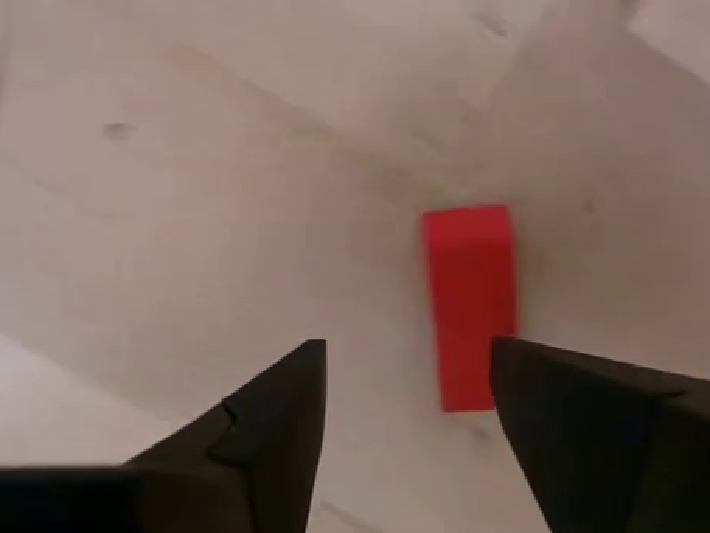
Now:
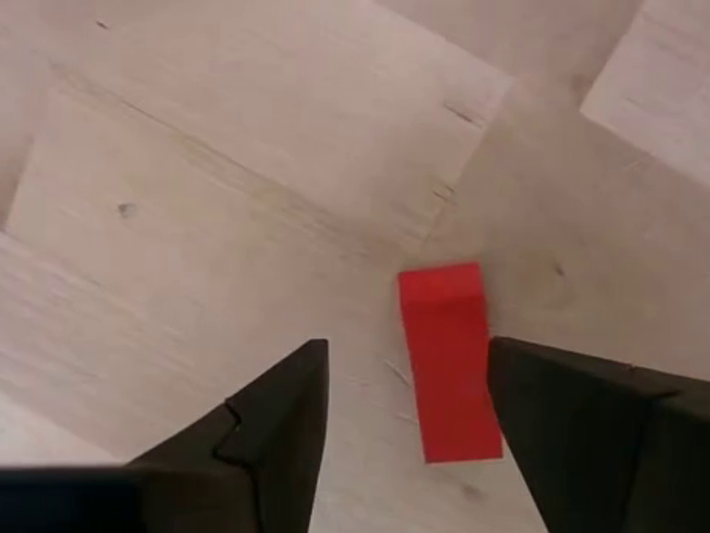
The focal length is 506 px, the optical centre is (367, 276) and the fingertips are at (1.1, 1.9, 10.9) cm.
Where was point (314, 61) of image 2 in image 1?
out of view
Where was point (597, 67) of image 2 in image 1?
out of view
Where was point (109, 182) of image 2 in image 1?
[101, 100]
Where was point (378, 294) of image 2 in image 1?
[397, 228]
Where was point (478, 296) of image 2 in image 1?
[505, 242]
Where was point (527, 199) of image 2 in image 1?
[561, 128]
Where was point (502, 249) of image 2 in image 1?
[531, 183]
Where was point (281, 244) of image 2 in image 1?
[290, 172]
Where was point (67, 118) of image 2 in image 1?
[50, 26]
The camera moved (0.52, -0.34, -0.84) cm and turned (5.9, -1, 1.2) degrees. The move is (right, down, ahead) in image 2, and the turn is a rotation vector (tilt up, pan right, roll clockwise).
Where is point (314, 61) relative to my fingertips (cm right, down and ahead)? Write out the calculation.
In image 1: out of view, so can't triangulate
Estimated depth ≈ 11.5 cm
Right of the camera = (x - centre x) · depth / focal length = (314 - 367) · 11.5 / 506 = -1.2 cm
Down from the camera = (y - centre y) · depth / focal length = (61 - 276) · 11.5 / 506 = -4.9 cm
Offset = (right, down, depth) - fingertips = (-1.2, -4.9, 11.5) - (1.1, 1.9, 10.9) = (-2.3, -6.8, 0.6) cm
If I closed now, would that point be between the fingertips? no
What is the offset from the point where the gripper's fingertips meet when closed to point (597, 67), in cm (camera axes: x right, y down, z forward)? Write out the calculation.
In image 1: out of view, so can't triangulate
Estimated depth ≈ 10.9 cm
Right of the camera = (x - centre x) · depth / focal length = (597 - 367) · 10.9 / 506 = 5.0 cm
Down from the camera = (y - centre y) · depth / focal length = (67 - 276) · 10.9 / 506 = -4.5 cm
Offset = (right, down, depth) - fingertips = (5.0, -4.5, 10.9) - (1.1, 1.9, 10.9) = (3.9, -6.4, 0.0) cm
If I closed now, would that point be between the fingertips? no
